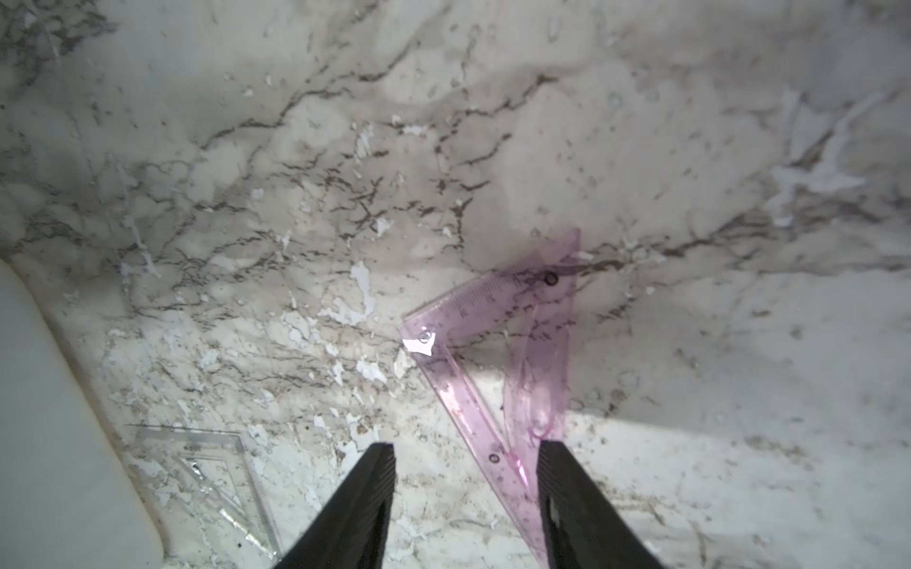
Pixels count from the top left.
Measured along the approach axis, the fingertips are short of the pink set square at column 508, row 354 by 1 in.
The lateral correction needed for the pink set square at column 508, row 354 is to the right.
